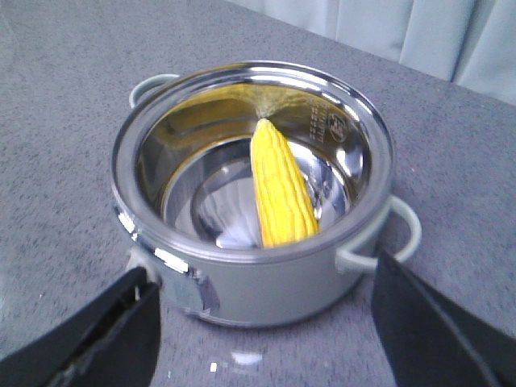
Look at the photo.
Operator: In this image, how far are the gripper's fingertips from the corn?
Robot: 8.8 in.
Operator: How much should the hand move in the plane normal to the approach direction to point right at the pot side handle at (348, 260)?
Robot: Right by 2.4 in, down by 3.0 in.
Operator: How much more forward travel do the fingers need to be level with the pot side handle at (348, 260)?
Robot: 5.7 in.
